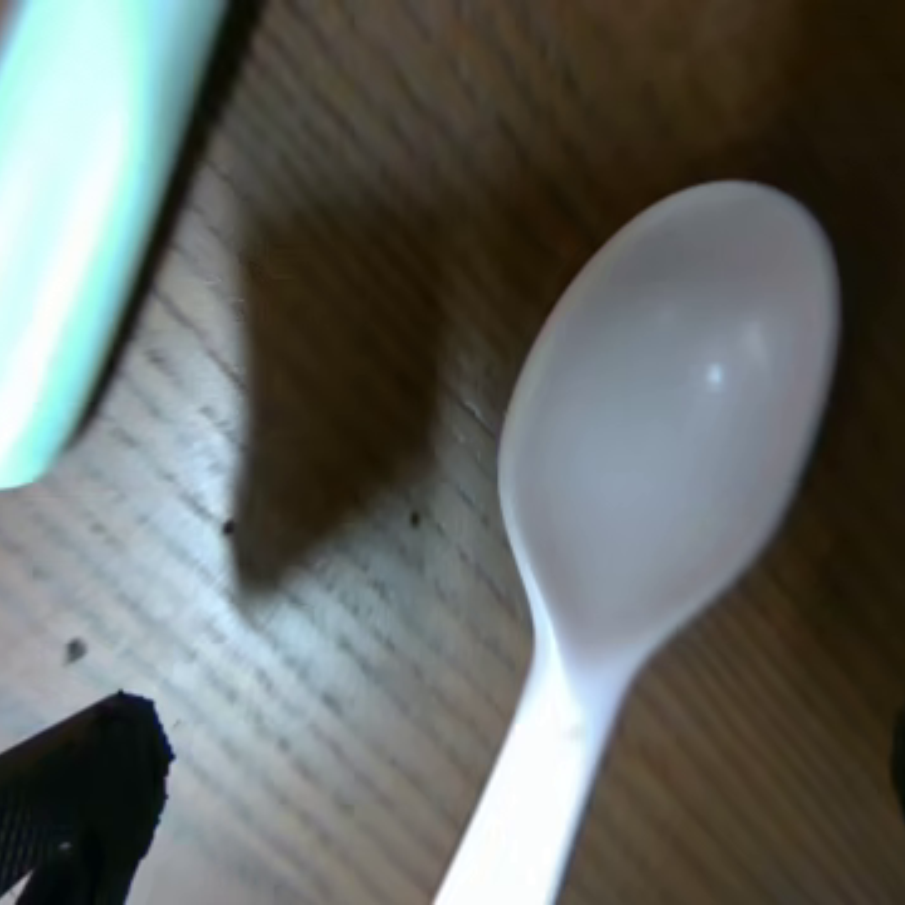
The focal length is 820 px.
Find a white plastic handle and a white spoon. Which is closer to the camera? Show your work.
White plastic handle: at (511, 855), depth: about 12.5 cm
White spoon: at (669, 400), depth: about 9.2 cm
Compare the depths: 9.2 < 12.5
Answer: white spoon
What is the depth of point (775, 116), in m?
0.08
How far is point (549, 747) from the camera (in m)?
0.12
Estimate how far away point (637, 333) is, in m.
0.09
